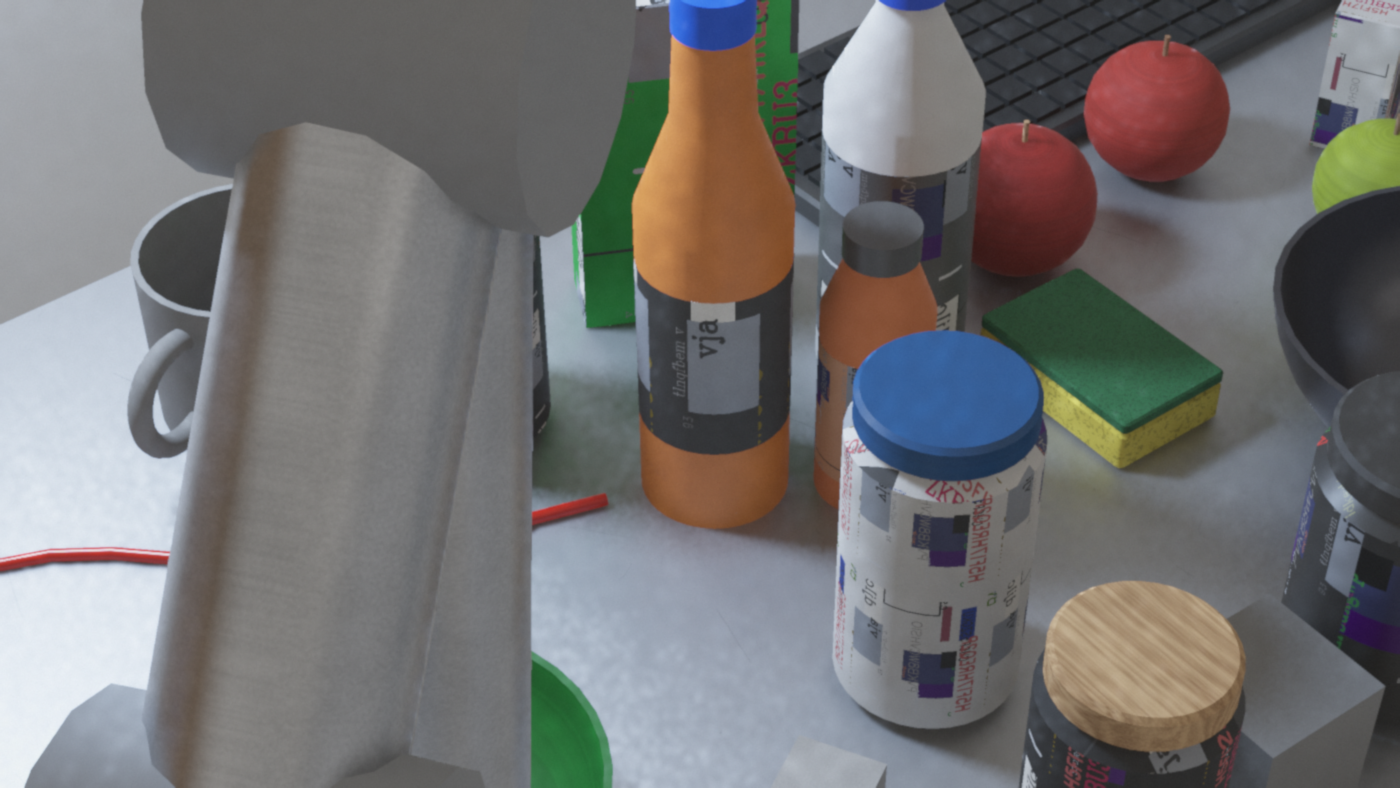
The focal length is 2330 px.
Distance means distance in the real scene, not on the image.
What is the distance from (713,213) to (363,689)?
42.5 centimetres

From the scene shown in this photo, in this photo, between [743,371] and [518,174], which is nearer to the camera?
[518,174]

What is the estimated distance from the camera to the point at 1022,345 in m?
0.969

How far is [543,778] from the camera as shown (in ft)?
2.657

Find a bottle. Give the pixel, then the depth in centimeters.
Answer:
(714, 283), 84.3 centimeters

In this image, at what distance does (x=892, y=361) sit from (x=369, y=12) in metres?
0.403

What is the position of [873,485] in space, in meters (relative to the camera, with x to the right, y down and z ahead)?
(0.058, 0.030, 0.774)

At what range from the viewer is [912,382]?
30.67 inches

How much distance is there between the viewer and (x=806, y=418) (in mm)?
974

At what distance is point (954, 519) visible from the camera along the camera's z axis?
0.769 metres

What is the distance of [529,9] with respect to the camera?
0.400 m

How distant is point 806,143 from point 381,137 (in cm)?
69.2

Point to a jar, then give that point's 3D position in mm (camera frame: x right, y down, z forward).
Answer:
[937,527], at (79, 44, 772)

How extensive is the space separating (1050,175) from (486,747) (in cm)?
55.8

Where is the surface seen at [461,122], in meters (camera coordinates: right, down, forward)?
(-0.042, -0.048, 0.408)

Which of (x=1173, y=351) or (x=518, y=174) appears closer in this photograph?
(x=518, y=174)

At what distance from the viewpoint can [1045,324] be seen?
97.9cm

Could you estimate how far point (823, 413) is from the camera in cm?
90.9

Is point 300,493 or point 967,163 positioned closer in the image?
point 300,493
